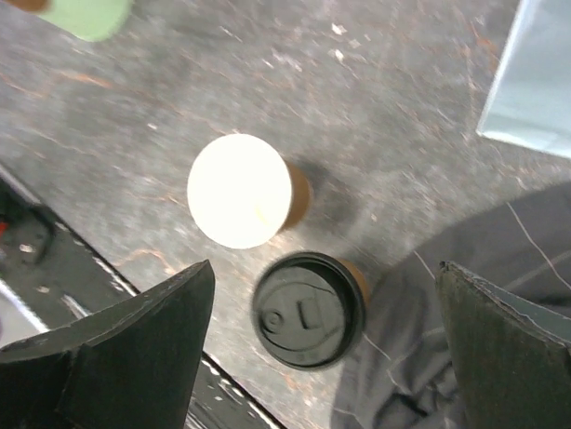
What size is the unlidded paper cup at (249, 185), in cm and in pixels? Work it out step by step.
Real size ≈ 8.7 cm
Endpoints: (209, 236), (277, 153)
Size in pixels = √((277 - 209)² + (236 - 153)²) = 107 px
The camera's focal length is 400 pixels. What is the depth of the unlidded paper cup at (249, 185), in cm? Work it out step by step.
Depth = focal length · real size / size in pixels = 400 · 8.7 / 107 = 32.5 cm
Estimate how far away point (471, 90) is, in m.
0.353
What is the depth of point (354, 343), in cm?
29.0
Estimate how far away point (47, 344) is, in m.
0.074
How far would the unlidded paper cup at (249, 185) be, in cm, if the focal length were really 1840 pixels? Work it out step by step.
Depth = focal length · real size / size in pixels = 1840 · 8.7 / 107 = 149.6 cm
